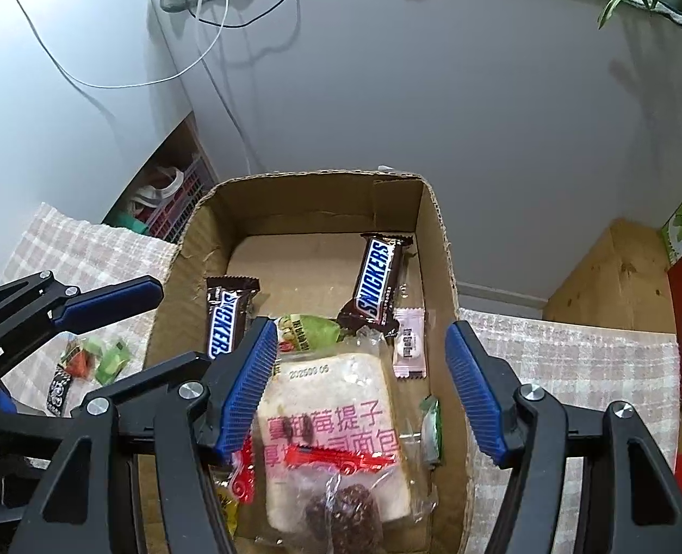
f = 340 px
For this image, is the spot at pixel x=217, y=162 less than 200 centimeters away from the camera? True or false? true
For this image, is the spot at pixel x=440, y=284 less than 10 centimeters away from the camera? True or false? false
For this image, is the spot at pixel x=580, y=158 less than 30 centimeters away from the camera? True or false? false
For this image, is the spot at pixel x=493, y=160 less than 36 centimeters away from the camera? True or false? false
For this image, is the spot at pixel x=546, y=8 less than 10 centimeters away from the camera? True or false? false
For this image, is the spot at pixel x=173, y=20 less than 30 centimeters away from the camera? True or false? false
